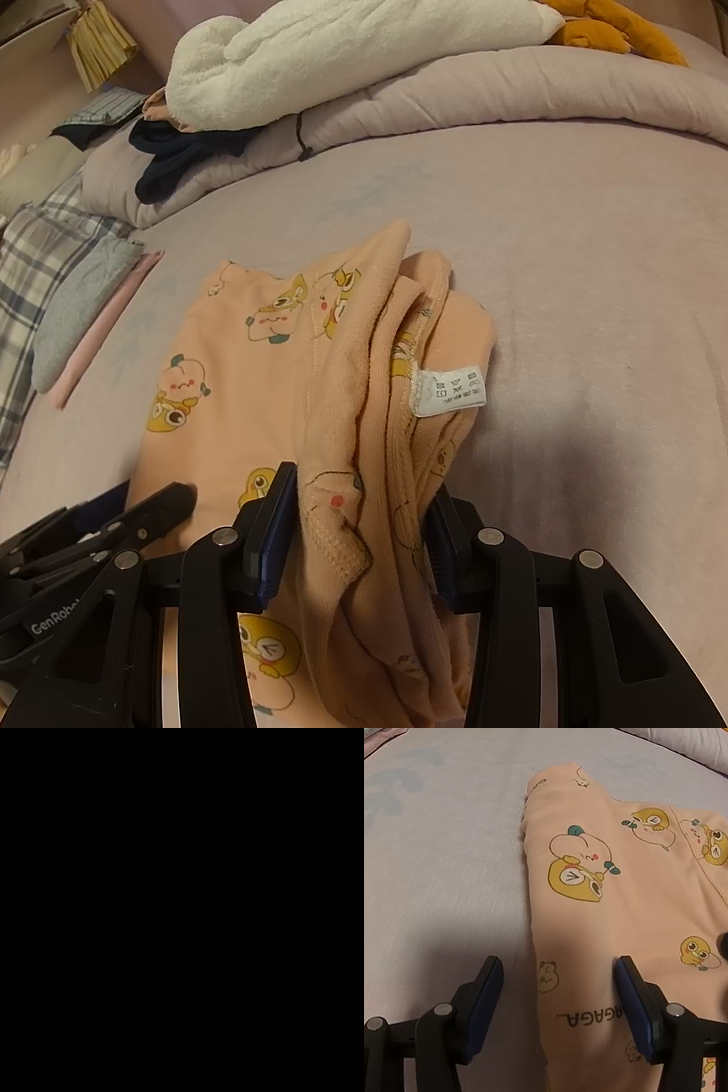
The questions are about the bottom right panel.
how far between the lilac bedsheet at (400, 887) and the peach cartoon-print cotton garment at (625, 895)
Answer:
137 mm
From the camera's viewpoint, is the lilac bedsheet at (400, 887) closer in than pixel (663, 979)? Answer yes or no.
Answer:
no
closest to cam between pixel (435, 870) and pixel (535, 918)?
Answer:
pixel (535, 918)
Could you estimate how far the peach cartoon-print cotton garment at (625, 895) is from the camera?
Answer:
130 mm
